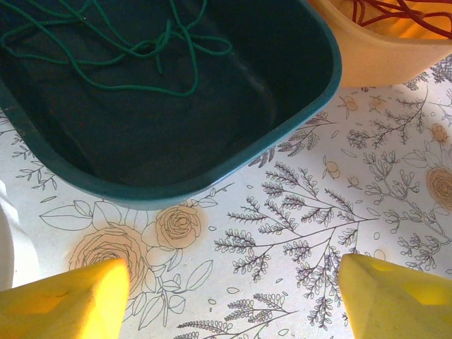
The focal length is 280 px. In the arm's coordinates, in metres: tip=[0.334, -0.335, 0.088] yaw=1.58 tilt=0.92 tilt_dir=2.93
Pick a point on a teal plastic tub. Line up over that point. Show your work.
Teal plastic tub: pixel (176, 191)
Where the gripper would land: (200, 281)
Error right in the picture ≈ -0.021 m
Error up in the picture ≈ 0.027 m
Picture right, in the arm's axes = (cos(yaw), sin(yaw)) = (cos(1.58), sin(1.58)) = (-0.009, 1.000)
Picture up, in the arm's axes = (-sin(yaw), cos(yaw)) = (-1.000, -0.009)
Move = error right × picture right + error up × picture up = -0.021 × (-0.009, 1.000) + 0.027 × (-1.000, -0.009) = (-0.027, -0.021) m
New position = tip + move = (0.334, -0.335) + (-0.027, -0.021) = (0.307, -0.356) m
Distance to move = √((-0.027)² + (-0.021)²) = 0.034 m
Already lined up (within 0.02 m)? 0.034 ≥ 0.02, so no
